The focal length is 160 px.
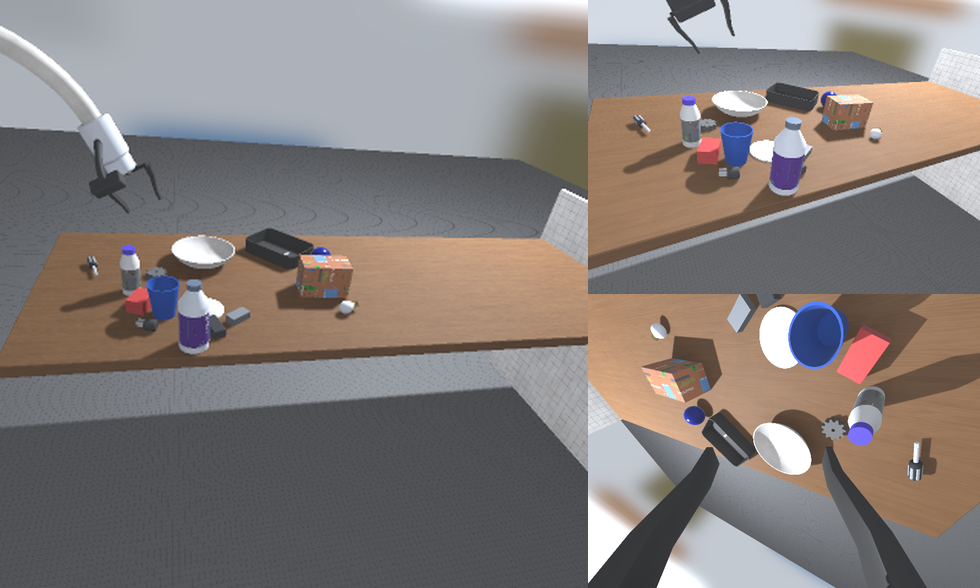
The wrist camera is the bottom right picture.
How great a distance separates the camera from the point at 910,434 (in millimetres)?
306

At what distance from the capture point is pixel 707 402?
55.2 cm

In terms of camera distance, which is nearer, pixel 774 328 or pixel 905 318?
pixel 905 318

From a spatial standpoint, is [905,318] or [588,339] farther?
[588,339]

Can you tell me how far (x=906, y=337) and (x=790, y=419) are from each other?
0.262 m

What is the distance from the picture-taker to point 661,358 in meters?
0.526

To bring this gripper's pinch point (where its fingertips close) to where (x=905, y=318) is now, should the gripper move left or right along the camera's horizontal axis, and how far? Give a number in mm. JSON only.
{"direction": "right", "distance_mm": 173}

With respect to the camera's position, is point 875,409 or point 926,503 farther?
point 926,503

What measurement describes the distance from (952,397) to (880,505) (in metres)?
0.319

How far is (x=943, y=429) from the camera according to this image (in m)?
0.276

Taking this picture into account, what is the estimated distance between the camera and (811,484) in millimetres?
548

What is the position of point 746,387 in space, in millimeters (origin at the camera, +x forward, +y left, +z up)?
(430, 98, 138)

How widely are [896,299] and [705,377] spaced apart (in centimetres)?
45.4

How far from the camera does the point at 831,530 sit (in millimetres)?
2003

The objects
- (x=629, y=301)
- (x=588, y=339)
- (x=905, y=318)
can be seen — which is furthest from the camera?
(x=588, y=339)

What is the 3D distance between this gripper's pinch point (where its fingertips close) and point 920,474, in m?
0.355

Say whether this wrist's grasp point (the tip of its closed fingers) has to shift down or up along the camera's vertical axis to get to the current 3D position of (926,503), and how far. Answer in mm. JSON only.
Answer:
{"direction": "down", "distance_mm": 133}

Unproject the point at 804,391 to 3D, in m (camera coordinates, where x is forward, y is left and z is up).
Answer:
(0.358, -0.043, 0.107)

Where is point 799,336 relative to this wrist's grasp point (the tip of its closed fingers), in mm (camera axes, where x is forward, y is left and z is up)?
(130, -32, 162)

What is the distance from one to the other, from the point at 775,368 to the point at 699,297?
0.210 m

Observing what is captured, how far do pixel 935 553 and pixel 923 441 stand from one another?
176.1 cm

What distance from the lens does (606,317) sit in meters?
0.535

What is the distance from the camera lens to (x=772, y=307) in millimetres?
289

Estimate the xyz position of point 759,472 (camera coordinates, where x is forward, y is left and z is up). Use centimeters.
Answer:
(201.1, 30.3, -39.3)

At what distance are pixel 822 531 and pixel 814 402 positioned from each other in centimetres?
223.9

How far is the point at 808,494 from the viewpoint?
5.827ft

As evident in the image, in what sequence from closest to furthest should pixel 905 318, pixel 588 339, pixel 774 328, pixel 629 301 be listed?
pixel 905 318
pixel 774 328
pixel 629 301
pixel 588 339
